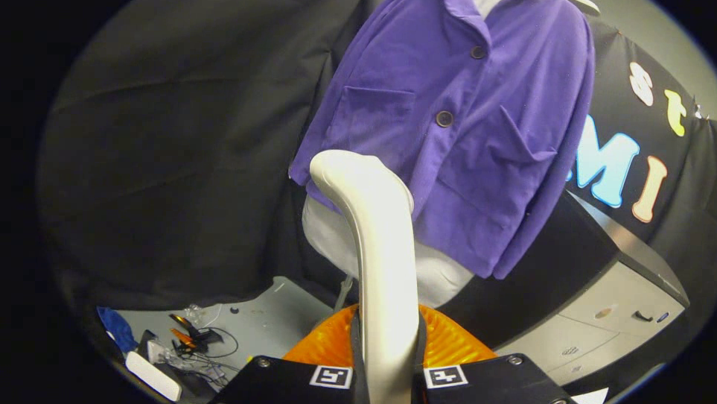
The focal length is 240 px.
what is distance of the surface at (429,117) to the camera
284 millimetres.
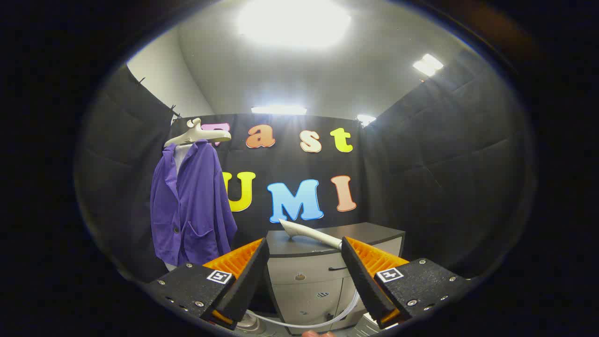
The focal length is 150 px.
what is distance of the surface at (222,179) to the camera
497 millimetres.
